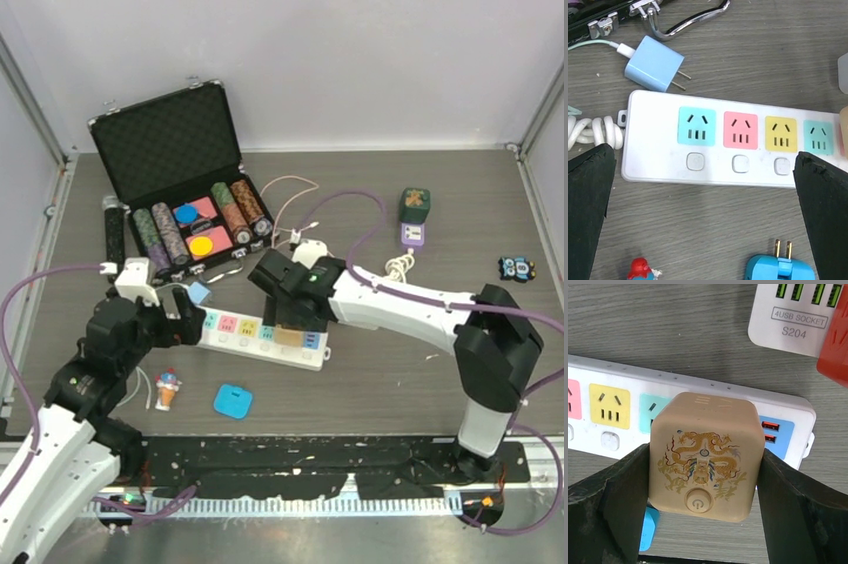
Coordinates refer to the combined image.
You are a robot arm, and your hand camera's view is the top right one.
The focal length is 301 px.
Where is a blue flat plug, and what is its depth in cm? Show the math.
Pixel: (780, 270)
Endpoints: (747, 264), (808, 264)
Apparent size = 808 - 747 = 61 px
True size: about 6.0 cm
Depth = focal length * true size / apparent size = 301 * 6.0 / 61 = 29.6 cm
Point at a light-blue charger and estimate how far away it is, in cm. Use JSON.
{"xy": [655, 65], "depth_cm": 27.5}
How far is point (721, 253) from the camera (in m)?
0.279
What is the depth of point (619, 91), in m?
0.288
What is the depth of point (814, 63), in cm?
35.7
